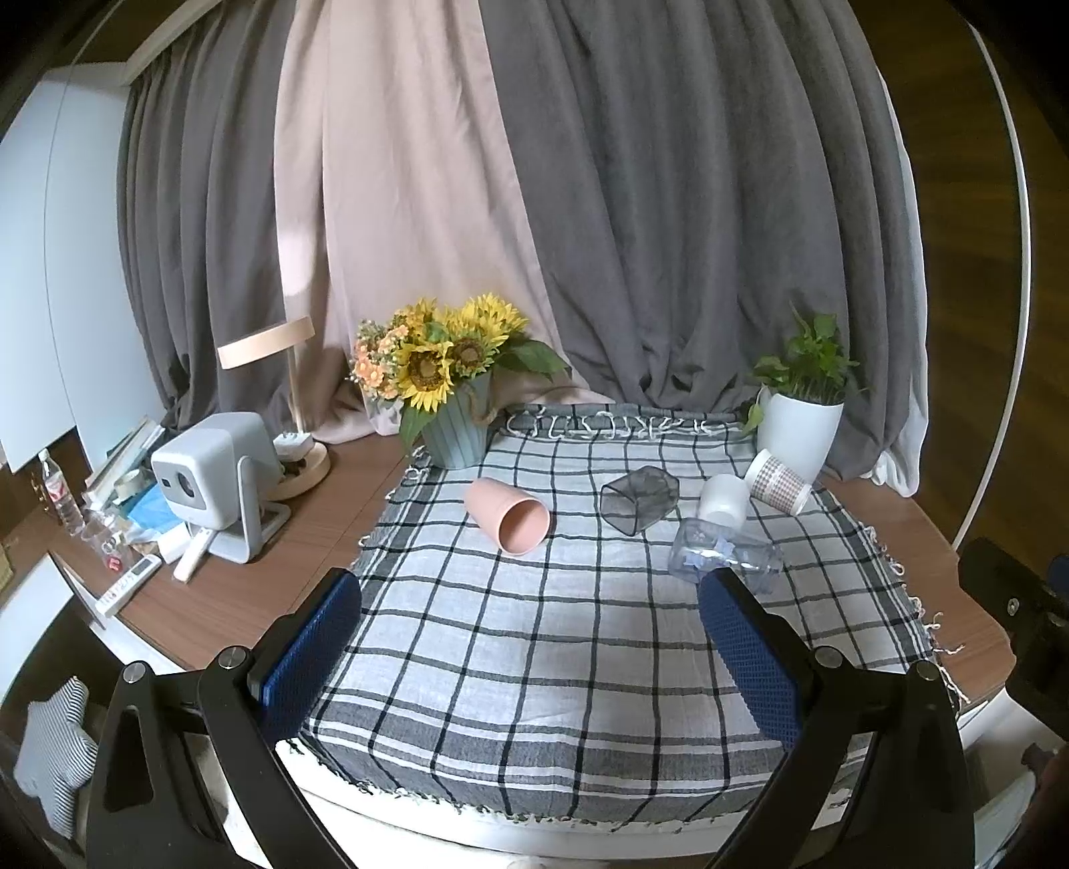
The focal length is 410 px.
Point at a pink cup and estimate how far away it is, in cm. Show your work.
Location: (518, 523)
Endpoints: (467, 489), (542, 539)
Size in pixels = √((542 - 467)² + (539 - 489)²) = 90 px
Physical size ≈ 11.5 cm
Depth = focal length · physical size / size in pixels = 410 · 11.5 / 90 = 52.4 cm
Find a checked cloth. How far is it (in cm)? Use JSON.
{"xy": [558, 680], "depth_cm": 33.3}
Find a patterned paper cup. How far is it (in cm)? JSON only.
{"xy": [774, 484], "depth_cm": 50.1}
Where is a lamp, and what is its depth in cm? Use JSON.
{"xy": [294, 448], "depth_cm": 67.5}
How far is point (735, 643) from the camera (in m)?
0.082
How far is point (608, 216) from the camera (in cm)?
55.0
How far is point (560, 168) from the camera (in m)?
0.532
